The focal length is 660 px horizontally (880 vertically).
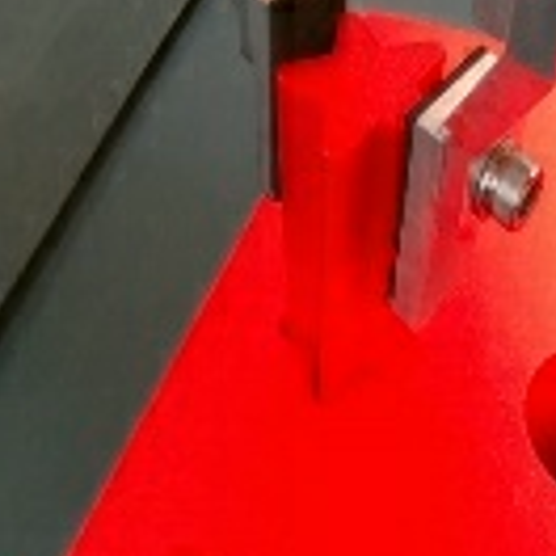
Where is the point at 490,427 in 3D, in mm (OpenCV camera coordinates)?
(52, 28, 158)

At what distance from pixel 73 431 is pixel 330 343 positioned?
12.2 centimetres

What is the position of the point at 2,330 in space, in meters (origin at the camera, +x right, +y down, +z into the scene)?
(-0.107, 0.016, 0.261)

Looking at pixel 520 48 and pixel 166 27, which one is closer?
pixel 520 48

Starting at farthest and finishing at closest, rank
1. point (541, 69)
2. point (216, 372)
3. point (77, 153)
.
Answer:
point (77, 153) > point (216, 372) > point (541, 69)

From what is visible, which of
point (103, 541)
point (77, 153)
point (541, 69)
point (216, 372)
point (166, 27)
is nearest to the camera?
point (541, 69)

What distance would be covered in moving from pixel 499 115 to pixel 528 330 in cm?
7.1

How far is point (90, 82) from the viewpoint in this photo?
31.3 cm

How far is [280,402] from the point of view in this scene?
0.17 m

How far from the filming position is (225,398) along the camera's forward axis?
0.17 meters

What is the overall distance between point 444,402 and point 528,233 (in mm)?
52

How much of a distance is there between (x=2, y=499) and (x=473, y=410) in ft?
0.52

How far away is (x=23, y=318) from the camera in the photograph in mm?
264

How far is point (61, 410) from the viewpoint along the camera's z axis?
0.24 metres

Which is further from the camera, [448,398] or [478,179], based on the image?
[448,398]

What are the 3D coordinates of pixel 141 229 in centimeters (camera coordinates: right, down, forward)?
(-5.7, -1.5, 28.3)

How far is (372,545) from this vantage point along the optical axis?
146mm

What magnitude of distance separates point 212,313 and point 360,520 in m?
0.06

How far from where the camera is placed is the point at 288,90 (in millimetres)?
131

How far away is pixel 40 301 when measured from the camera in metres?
0.27

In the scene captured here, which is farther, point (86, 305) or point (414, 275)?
point (86, 305)

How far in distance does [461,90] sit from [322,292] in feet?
0.14

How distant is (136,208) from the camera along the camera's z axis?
0.951 ft
